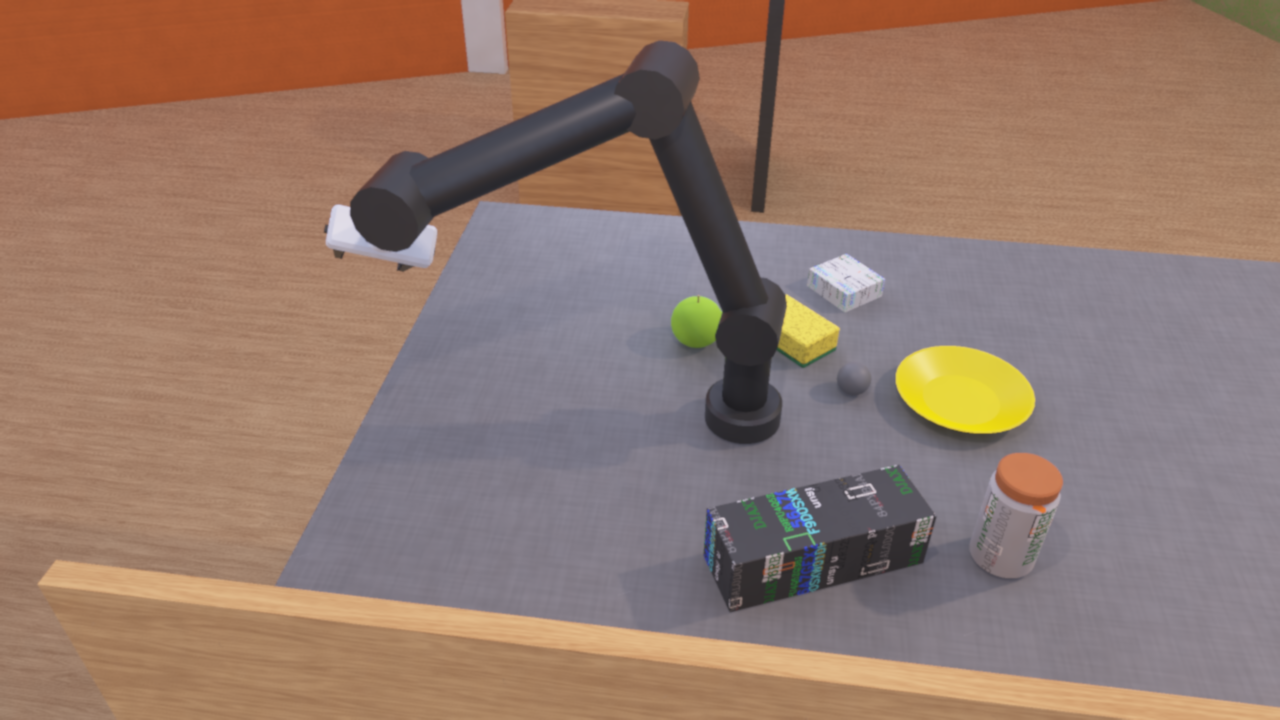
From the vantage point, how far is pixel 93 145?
350.2 centimetres

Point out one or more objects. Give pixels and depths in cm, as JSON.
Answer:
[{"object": "plate", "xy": [965, 389], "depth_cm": 116.8}, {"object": "box", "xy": [845, 282], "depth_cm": 129.7}]

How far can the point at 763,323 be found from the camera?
0.994m

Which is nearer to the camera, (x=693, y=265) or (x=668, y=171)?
(x=668, y=171)

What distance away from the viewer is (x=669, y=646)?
597 millimetres

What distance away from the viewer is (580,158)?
2957 mm

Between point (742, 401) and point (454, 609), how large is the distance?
1.725 ft

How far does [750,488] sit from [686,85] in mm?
421

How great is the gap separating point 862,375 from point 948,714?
1.944 feet

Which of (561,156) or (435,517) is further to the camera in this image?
(435,517)

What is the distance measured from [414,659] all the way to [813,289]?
2.790 ft

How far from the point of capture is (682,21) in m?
2.662

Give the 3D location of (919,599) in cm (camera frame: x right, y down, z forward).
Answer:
(26.4, 22.6, 93.3)

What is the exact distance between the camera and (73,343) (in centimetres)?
261.0

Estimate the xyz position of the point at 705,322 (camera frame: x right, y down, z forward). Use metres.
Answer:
(0.079, -0.045, 1.194)

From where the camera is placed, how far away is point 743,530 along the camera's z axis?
908 millimetres

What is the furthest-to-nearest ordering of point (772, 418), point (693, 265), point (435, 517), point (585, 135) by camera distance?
1. point (693, 265)
2. point (772, 418)
3. point (435, 517)
4. point (585, 135)

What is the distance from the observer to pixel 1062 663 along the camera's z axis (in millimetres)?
879
